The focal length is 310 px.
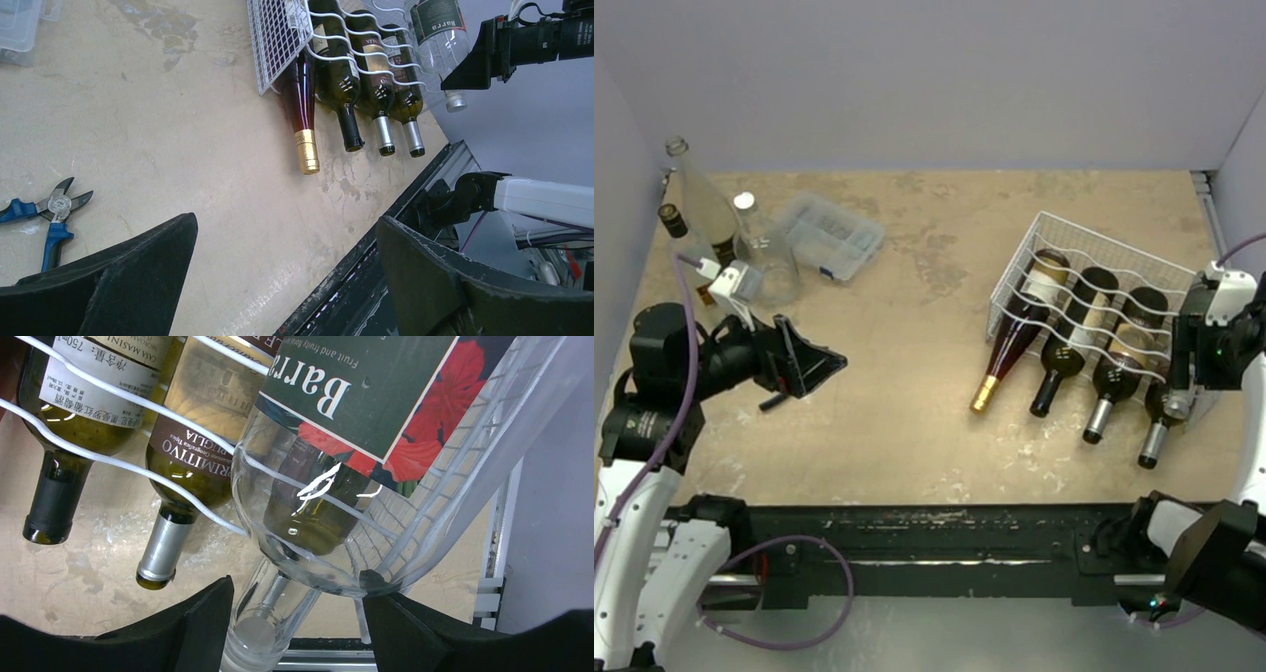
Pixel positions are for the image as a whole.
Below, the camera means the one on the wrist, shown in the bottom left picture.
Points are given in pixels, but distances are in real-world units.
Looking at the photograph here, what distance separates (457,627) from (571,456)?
0.893ft

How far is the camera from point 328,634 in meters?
0.322

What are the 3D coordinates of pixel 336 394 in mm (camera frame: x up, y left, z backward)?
(28, -9, -76)

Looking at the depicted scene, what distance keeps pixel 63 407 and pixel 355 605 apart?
289 mm

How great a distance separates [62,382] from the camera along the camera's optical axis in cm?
18.4

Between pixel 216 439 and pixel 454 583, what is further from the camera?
pixel 454 583

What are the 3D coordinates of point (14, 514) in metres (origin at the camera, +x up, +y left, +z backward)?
(-0.007, 0.282, -0.294)

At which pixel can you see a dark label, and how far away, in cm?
[382, 392], 7.1 cm

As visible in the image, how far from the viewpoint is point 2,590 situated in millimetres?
316

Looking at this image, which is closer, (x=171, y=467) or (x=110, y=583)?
(x=171, y=467)

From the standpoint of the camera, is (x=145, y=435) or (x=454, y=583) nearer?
(x=145, y=435)

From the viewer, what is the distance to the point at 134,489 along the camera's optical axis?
28.5cm

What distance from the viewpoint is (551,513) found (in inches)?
10.85

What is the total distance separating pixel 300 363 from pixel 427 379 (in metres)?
0.035

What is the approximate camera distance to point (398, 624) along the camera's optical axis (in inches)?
3.68

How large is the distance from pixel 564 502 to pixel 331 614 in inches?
9.30

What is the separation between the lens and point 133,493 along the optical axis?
286 mm

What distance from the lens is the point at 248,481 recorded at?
10.0cm
